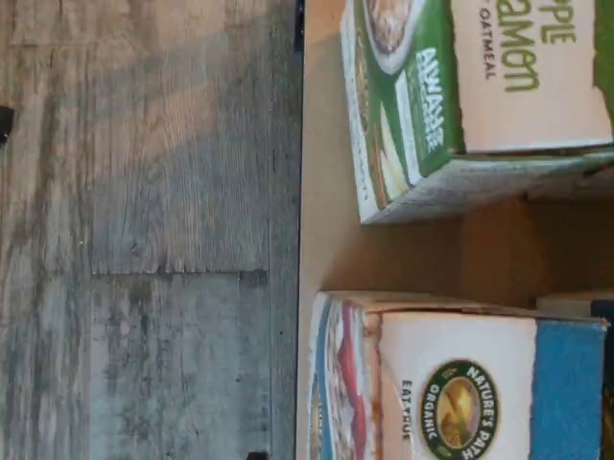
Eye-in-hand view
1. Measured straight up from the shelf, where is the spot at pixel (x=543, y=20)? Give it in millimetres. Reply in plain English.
The spot at pixel (x=543, y=20) is 201 millimeters above the shelf.
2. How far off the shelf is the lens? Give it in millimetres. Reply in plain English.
The lens's height over the shelf is 356 millimeters.
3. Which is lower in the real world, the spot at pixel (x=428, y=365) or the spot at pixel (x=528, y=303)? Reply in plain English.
The one that's lower is the spot at pixel (x=528, y=303).
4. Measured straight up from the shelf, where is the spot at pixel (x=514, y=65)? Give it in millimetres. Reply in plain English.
Relative to the shelf, the height of the spot at pixel (x=514, y=65) is 201 millimeters.
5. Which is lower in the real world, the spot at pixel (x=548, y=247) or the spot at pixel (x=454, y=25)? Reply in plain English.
The one that's lower is the spot at pixel (x=548, y=247).
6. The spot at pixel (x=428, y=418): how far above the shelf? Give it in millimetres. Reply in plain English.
The spot at pixel (x=428, y=418) is 197 millimeters above the shelf.
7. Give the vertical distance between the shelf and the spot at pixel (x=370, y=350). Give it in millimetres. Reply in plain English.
The spot at pixel (x=370, y=350) is 199 millimeters above the shelf.
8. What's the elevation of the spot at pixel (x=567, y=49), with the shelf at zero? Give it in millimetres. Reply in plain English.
Relative to the shelf, the height of the spot at pixel (x=567, y=49) is 200 millimeters.
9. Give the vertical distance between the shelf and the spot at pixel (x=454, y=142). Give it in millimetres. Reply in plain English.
Measured up from the shelf, the spot at pixel (x=454, y=142) is at 202 millimeters.
